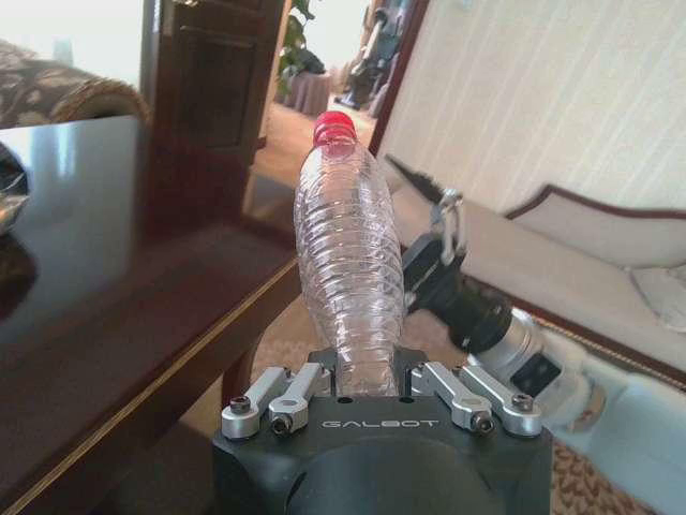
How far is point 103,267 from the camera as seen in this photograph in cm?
41.8

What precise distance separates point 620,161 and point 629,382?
2.15m

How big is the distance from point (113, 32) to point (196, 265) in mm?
2046

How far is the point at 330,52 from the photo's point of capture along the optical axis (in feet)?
14.58

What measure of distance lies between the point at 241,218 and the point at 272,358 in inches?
38.05

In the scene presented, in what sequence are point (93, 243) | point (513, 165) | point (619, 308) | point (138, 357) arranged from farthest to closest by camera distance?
1. point (513, 165)
2. point (619, 308)
3. point (93, 243)
4. point (138, 357)

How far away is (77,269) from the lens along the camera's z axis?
40.3cm

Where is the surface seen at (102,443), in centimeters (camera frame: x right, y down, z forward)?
(-17.5, 13.2, 30.3)

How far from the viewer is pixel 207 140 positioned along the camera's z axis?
95.40 inches

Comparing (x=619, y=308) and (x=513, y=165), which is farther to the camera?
(x=513, y=165)

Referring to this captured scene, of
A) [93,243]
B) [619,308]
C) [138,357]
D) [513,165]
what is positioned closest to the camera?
[138,357]

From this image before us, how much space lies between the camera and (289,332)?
1606 millimetres

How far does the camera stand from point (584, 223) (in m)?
2.21

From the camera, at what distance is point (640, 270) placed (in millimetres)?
2120

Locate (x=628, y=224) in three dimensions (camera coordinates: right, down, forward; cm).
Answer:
(146.5, -19.0, 215.6)

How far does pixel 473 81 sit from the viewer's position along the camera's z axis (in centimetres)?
219.1

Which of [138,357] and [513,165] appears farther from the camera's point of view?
[513,165]

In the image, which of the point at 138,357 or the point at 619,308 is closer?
the point at 138,357

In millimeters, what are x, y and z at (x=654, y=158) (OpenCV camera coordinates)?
(1522, -506, 2052)

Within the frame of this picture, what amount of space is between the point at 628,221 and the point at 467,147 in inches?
35.68

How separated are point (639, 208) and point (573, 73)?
762mm

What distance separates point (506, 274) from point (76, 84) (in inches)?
64.91

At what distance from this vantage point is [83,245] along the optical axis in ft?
1.43
